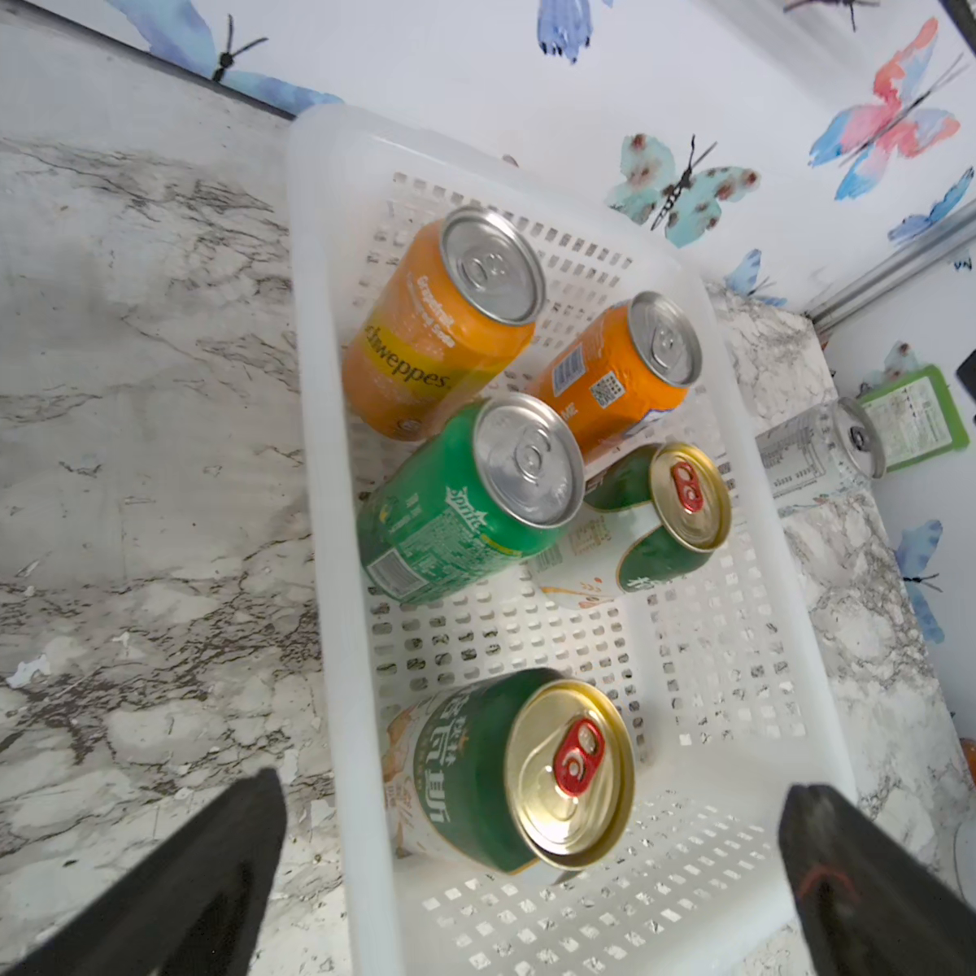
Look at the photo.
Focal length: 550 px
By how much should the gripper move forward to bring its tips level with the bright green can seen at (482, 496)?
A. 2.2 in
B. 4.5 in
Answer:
B
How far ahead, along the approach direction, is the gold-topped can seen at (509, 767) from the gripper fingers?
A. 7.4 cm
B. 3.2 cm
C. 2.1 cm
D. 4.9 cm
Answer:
D
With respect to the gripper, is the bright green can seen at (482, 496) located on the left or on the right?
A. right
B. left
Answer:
B
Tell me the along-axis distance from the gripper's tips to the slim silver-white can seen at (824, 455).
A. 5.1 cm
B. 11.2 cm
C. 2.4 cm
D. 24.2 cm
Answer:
D
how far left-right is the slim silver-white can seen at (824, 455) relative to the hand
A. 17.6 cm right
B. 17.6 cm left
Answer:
A
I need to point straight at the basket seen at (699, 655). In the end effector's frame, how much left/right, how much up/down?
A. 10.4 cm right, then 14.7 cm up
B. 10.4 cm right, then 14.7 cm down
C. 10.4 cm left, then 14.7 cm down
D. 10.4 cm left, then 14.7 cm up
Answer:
B
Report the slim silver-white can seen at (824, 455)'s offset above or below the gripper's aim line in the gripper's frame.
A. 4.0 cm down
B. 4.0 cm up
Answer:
A
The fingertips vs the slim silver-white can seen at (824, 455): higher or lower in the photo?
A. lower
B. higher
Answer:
A
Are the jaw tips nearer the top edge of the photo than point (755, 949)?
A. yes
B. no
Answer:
A
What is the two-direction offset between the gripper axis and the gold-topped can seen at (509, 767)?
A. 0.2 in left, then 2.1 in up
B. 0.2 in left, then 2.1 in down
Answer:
B
